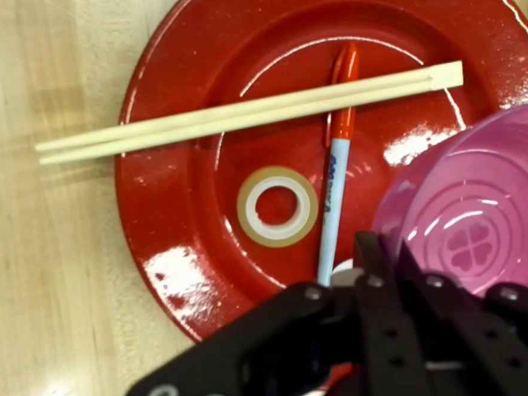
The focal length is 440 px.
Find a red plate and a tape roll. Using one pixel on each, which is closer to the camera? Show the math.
Red plate: at (233, 51), depth ~ 22.9 cm
Tape roll: at (275, 236), depth ~ 25.2 cm
Comparison: 22.9 < 25.2
Closer to the camera: red plate
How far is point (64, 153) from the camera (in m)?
0.203
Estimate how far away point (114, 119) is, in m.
0.229
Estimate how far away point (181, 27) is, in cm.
21.5
